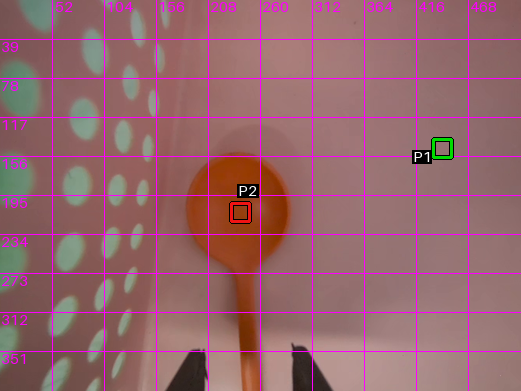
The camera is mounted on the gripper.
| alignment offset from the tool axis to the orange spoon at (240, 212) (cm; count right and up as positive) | [0.0, 3.9] |
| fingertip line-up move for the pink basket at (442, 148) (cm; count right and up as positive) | [8.6, 6.0] |
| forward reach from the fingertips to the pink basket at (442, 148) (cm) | 4.9 |
